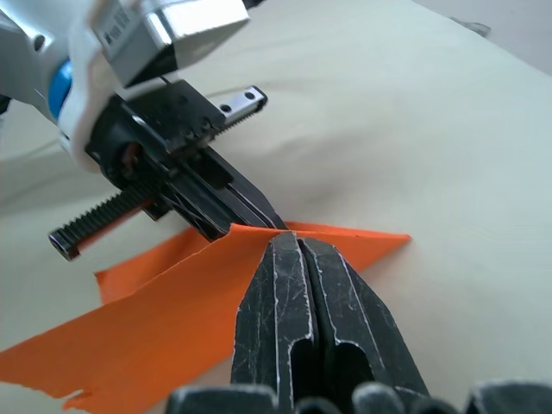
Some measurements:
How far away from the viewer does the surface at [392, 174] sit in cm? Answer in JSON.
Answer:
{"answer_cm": 18.6}
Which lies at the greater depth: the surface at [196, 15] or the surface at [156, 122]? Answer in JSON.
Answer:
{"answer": "surface at [156, 122]"}
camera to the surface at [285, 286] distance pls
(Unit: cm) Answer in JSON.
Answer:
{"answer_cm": 6.7}
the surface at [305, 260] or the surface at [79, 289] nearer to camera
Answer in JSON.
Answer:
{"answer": "surface at [305, 260]"}
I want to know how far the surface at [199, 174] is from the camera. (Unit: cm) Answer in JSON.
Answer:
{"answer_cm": 14.2}
